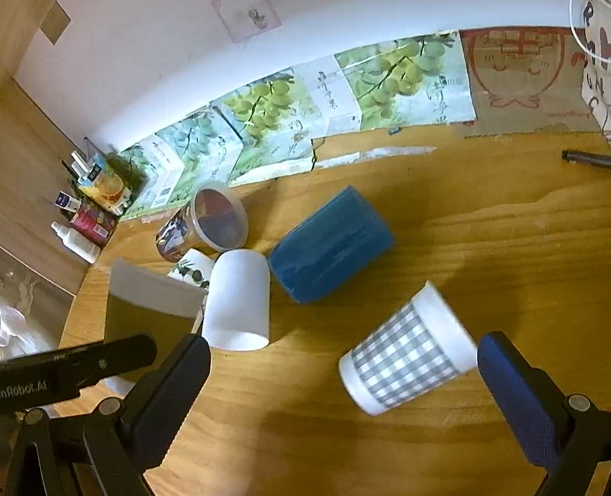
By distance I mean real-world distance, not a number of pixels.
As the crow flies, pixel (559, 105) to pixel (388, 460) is 43 cm.
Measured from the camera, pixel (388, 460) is 20 cm away.
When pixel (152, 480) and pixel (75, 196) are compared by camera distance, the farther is pixel (75, 196).
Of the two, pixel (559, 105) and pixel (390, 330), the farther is pixel (559, 105).
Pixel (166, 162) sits 61 cm from the camera.
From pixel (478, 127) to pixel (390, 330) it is 27 cm.
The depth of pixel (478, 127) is 32 cm.
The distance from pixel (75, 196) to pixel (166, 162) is 22 cm.
